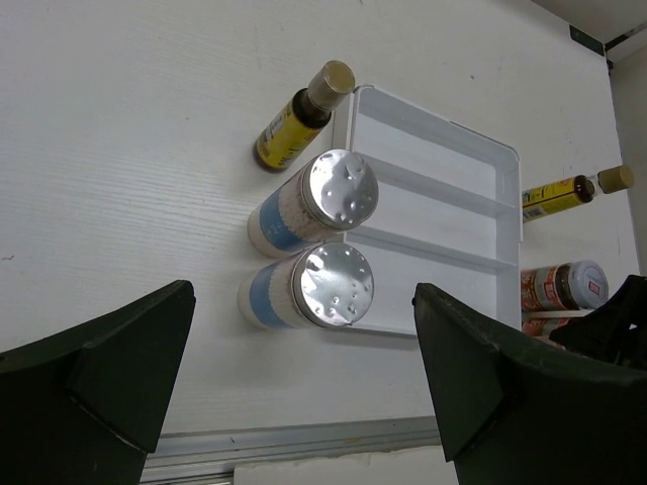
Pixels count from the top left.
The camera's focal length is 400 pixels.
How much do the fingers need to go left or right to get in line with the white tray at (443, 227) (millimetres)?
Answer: 167 millimetres right
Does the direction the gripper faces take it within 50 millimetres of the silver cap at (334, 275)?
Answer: no
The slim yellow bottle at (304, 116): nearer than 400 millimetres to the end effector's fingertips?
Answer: yes
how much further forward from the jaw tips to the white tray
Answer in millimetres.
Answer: around 259 millimetres
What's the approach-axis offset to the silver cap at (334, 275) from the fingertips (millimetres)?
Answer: around 71 millimetres
